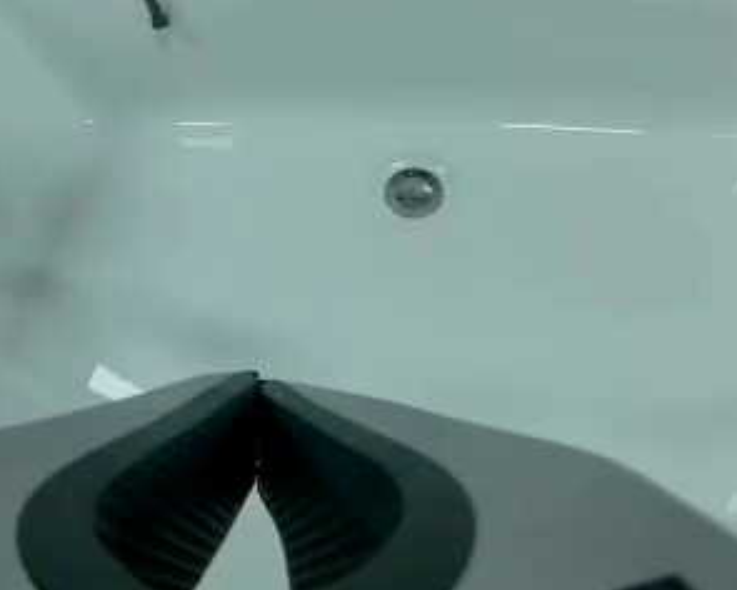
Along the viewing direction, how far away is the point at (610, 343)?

roughly 352 mm

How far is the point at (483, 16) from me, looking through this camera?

roughly 284 mm

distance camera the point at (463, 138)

roughly 405 mm

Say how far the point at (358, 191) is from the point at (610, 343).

roughly 303 mm

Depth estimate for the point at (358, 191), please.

roughly 429 mm

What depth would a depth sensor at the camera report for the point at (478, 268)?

roughly 392 mm

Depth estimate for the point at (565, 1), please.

roughly 256 mm

